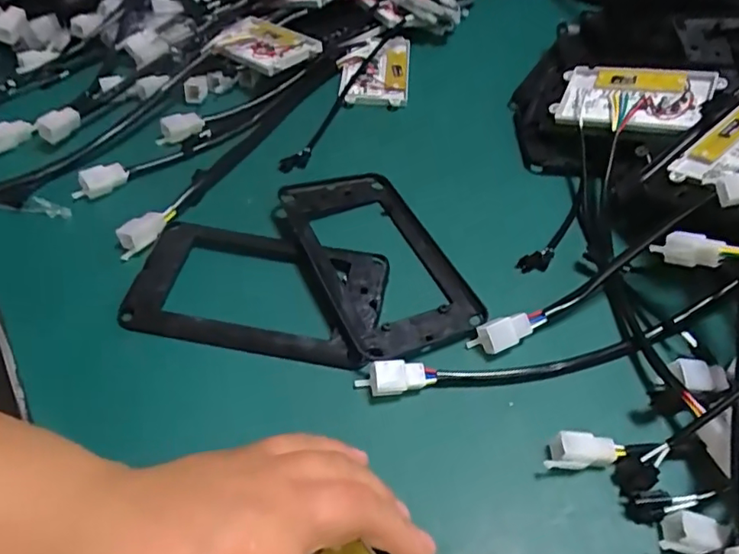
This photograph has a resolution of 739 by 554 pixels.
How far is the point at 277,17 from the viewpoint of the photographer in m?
0.57

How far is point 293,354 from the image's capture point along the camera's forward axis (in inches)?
13.30

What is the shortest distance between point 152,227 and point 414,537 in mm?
264

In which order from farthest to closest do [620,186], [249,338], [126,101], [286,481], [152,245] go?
[126,101]
[620,186]
[152,245]
[249,338]
[286,481]

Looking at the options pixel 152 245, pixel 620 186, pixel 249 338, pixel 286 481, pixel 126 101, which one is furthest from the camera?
pixel 126 101

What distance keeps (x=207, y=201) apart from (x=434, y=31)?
308mm

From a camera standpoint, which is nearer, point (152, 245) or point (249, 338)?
point (249, 338)

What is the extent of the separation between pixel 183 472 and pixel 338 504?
0.07 metres

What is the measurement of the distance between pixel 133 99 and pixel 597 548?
48.4 centimetres

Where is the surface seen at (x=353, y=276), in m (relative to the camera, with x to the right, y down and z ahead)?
(-0.011, 0.000, 0.374)

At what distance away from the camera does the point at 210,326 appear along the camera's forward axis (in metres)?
0.34

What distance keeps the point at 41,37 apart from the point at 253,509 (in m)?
0.54

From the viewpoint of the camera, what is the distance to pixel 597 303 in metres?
0.38

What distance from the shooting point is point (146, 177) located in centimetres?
43.4

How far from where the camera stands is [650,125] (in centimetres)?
43.8

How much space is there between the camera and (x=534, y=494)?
0.29 m

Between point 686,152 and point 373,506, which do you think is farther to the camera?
point 686,152

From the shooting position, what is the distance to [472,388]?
12.82 inches

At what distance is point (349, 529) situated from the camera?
0.774 ft

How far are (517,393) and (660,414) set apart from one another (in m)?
0.08

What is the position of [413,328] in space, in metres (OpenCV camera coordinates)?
(0.027, 0.031, 0.348)

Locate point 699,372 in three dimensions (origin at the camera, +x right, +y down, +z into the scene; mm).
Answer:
(188, 54, 324)
